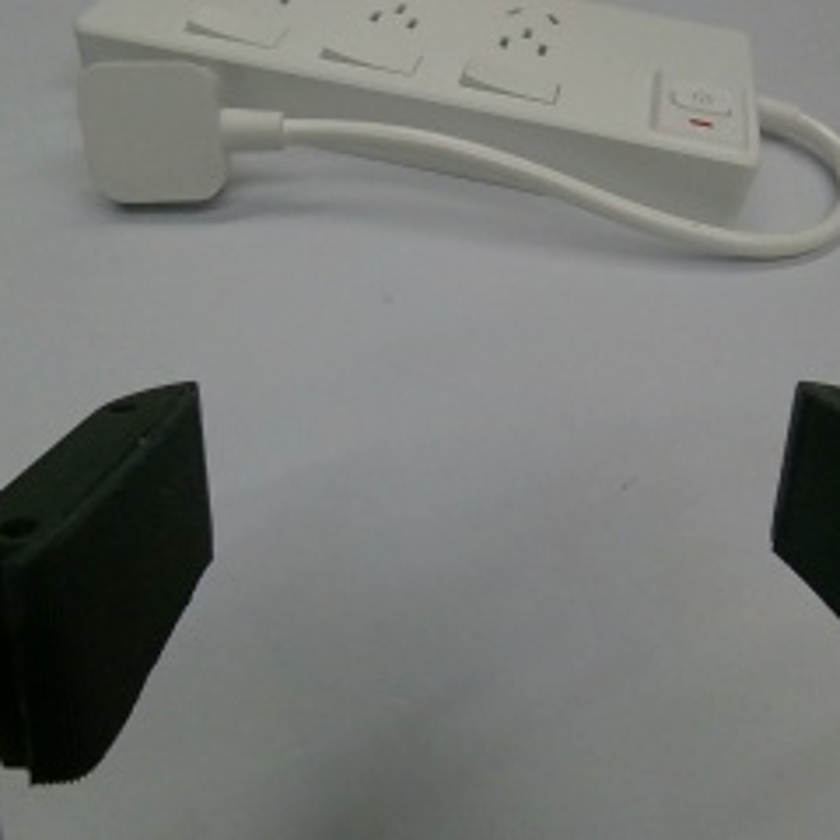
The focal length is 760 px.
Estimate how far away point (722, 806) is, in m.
0.133
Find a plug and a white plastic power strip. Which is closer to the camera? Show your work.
Plug: at (162, 131), depth ≈ 20.4 cm
White plastic power strip: at (582, 99), depth ≈ 23.0 cm
Comparison: 20.4 < 23.0
Answer: plug
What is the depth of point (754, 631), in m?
0.154
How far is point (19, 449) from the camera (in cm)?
16.6
